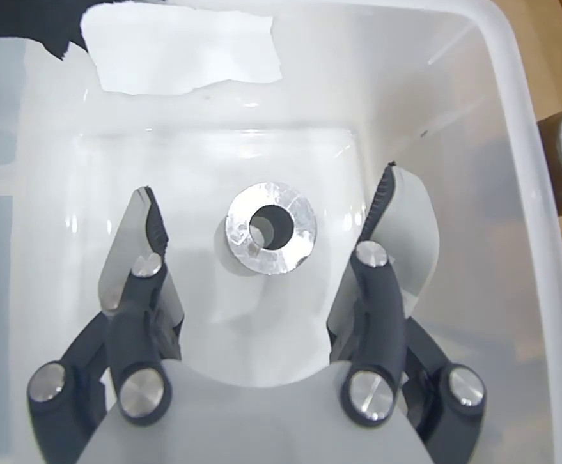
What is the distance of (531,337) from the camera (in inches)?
3.86

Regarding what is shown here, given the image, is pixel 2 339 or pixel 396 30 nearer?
pixel 396 30

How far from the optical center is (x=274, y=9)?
0.090 metres

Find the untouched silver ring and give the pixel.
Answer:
(270,229)

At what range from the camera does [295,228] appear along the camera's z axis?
127mm

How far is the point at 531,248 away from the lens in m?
0.095

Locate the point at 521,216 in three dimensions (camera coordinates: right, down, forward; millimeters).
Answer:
(76, -5, 97)

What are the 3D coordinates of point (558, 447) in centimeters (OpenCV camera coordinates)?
(8.2, 6.4, 9.2)

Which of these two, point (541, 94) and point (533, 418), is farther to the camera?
point (541, 94)

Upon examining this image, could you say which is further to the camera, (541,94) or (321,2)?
(541,94)

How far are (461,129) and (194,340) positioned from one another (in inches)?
6.32

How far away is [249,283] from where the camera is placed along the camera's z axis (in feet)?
0.573

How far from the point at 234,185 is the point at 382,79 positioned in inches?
3.82

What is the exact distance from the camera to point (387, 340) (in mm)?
74

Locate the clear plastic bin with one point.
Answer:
[511,51]

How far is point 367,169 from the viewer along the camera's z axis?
7.33 inches

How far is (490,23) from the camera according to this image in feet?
0.316

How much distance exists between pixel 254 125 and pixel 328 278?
100 mm

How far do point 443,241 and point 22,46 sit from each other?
0.181m
